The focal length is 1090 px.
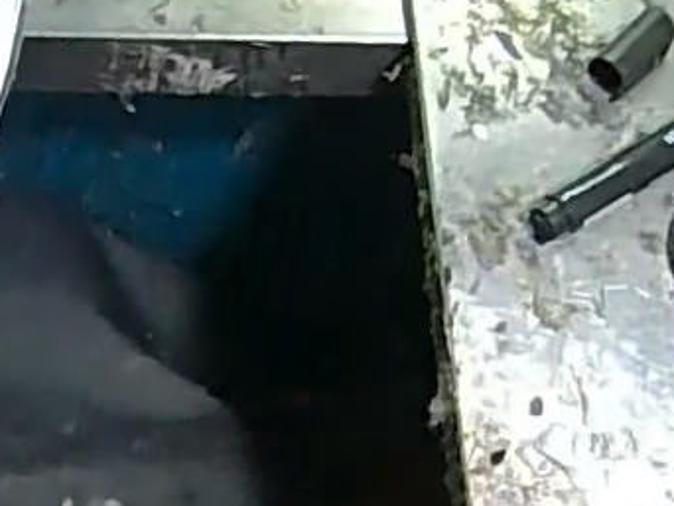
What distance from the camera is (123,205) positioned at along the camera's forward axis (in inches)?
23.23

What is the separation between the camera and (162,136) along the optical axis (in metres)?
0.564

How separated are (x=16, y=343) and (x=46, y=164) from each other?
100 mm

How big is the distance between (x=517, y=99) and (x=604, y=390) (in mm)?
118

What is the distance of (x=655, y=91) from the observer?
1.413 feet

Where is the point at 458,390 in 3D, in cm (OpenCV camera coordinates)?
(4.0, 4.6, 37.6)

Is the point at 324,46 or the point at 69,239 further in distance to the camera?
the point at 69,239

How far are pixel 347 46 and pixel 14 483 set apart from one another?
0.254 metres

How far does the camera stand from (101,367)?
55.8cm

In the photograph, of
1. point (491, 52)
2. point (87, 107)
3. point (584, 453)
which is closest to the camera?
point (584, 453)

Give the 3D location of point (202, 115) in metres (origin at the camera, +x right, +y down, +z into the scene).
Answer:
(-0.069, -0.071, 0.554)

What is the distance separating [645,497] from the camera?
1.210ft

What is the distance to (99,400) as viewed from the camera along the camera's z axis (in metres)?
0.548

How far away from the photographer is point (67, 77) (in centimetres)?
44.3

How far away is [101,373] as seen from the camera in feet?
1.821

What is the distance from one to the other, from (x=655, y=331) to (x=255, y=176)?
0.250m

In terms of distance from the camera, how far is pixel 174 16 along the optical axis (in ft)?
1.412

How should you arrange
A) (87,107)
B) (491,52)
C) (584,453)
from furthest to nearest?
(87,107) > (491,52) > (584,453)

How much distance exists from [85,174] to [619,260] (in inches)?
11.74

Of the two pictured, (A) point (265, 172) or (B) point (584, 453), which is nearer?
(B) point (584, 453)

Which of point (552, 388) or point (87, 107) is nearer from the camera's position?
point (552, 388)

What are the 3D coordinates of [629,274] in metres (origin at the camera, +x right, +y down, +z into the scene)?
(0.104, 0.007, 0.400)

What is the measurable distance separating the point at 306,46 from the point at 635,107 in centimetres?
13.0
